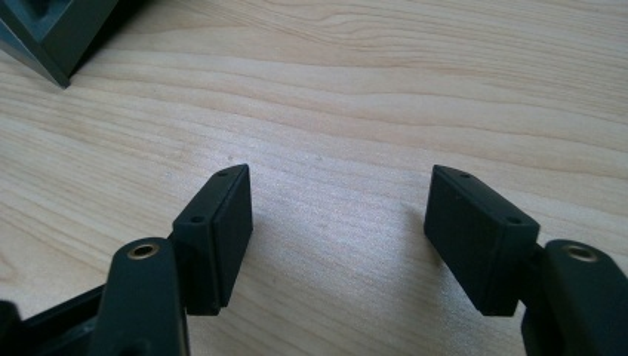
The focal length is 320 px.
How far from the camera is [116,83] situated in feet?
0.459

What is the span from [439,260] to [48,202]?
135 mm

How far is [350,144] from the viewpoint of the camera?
0.409 ft

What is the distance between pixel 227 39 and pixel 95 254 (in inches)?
4.26

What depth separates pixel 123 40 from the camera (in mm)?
154

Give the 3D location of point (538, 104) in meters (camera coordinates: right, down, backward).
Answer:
(0.095, -0.031, -0.134)

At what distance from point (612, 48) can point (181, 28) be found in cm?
20.6

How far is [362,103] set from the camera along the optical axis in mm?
135

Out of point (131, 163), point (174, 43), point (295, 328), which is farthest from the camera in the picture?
point (174, 43)

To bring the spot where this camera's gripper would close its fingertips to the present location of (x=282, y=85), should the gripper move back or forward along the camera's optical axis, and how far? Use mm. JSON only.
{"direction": "forward", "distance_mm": 27}

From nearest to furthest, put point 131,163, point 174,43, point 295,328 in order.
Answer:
1. point 295,328
2. point 131,163
3. point 174,43

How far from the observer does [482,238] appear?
0.227 ft

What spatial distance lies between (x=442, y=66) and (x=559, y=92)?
0.050 metres

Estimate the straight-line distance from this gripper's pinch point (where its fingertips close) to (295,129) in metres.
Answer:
0.034

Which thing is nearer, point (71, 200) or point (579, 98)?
point (71, 200)

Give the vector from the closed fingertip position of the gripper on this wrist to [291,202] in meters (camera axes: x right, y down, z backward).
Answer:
(-0.017, 0.002, 0.000)

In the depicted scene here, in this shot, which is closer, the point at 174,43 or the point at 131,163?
the point at 131,163

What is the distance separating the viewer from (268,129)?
0.128 meters

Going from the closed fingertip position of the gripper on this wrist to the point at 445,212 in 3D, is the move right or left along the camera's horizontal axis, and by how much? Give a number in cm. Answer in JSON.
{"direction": "right", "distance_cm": 2.5}

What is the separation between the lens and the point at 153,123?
129 mm

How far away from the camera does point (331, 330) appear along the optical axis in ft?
0.305

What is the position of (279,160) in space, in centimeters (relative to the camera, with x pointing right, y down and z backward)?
(-1.3, -0.6, -12.1)

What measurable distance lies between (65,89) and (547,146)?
200 millimetres

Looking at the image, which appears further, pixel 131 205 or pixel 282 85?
pixel 282 85

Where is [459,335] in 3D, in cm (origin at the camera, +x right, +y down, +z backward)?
(4.2, 4.6, -9.2)

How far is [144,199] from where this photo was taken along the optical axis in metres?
0.113

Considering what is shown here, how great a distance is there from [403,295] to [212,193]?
64 mm
